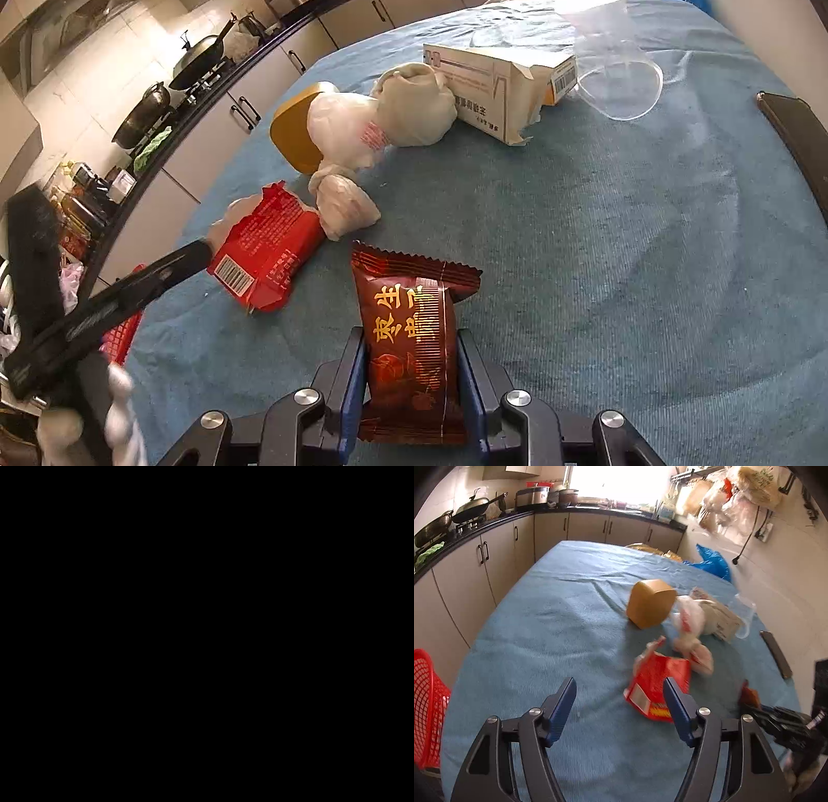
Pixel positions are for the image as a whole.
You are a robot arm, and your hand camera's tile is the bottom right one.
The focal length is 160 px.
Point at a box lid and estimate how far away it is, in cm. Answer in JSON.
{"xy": [651, 604], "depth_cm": 18.9}
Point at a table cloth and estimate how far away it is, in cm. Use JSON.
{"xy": [558, 626], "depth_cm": 19.3}
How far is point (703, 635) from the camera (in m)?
0.245
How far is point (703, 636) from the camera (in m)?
0.244
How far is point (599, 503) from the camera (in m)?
1.318
